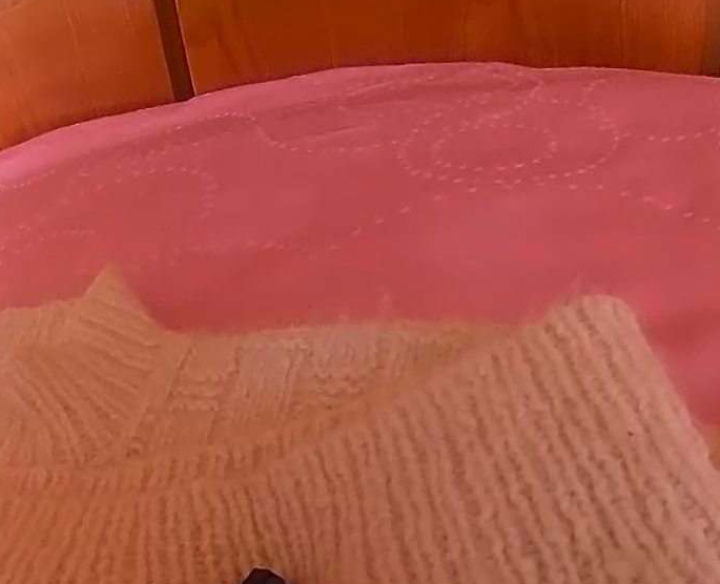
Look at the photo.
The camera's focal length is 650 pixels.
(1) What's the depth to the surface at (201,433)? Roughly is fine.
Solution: Its depth is about 15 centimetres.
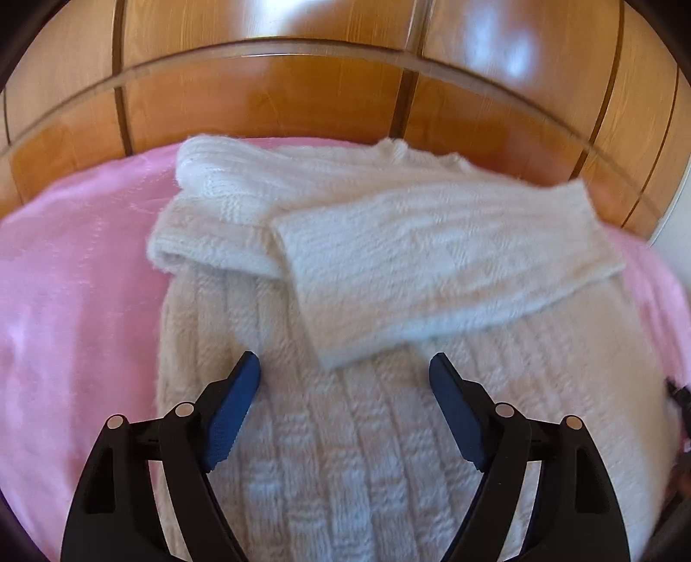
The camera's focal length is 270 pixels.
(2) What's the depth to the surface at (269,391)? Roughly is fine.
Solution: Its depth is about 10 centimetres.
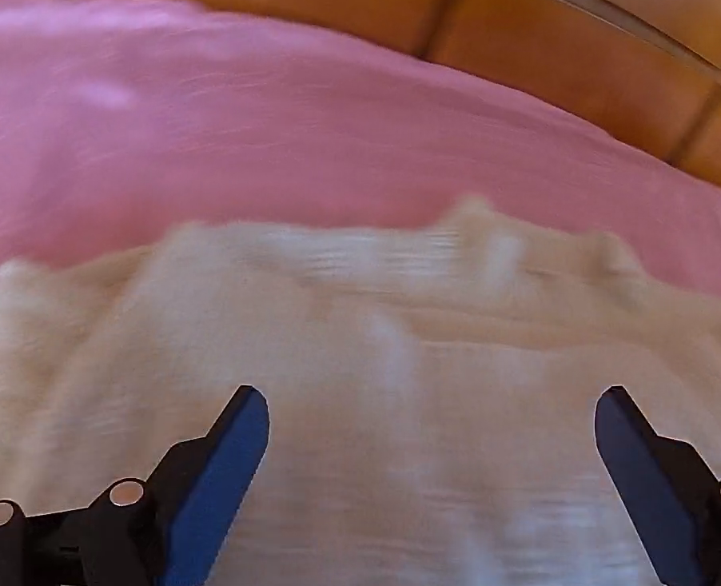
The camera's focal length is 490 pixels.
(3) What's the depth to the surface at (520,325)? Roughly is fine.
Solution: Its depth is about 21 centimetres.
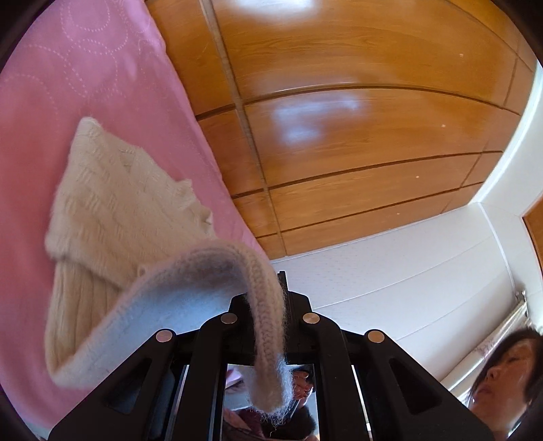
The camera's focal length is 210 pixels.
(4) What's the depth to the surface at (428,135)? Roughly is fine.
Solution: Its depth is about 65 centimetres.
